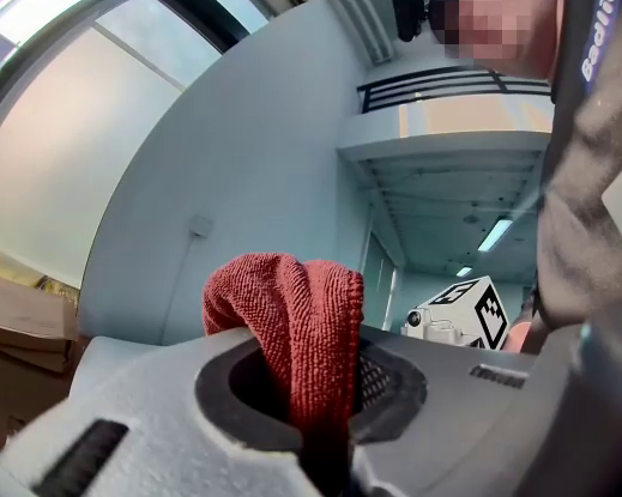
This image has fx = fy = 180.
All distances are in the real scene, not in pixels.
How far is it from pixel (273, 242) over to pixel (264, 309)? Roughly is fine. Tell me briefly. Estimated: 99 centimetres.
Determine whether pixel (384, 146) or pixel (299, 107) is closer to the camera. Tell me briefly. Closer: pixel (299, 107)
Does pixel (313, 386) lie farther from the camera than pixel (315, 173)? No.
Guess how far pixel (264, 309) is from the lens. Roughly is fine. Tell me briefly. Roughly 8 centimetres.
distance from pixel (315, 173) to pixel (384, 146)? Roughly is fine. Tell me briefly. About 62 centimetres, straight-line.
